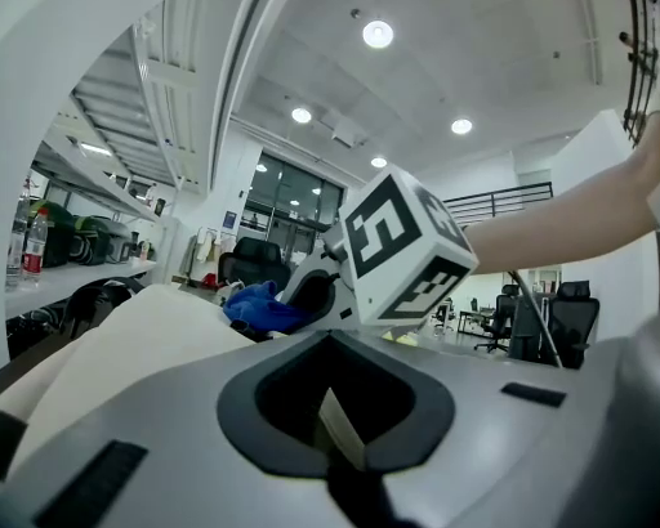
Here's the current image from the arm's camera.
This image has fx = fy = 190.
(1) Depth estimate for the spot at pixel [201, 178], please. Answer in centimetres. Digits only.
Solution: 326.6
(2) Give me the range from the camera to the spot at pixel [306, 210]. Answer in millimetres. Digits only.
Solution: 6254
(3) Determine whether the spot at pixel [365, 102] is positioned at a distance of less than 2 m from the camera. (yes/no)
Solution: no
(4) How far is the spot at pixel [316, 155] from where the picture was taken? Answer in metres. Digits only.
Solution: 5.658
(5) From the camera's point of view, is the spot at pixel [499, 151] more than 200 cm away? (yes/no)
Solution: yes
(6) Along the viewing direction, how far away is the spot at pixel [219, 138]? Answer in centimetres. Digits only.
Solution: 231.5
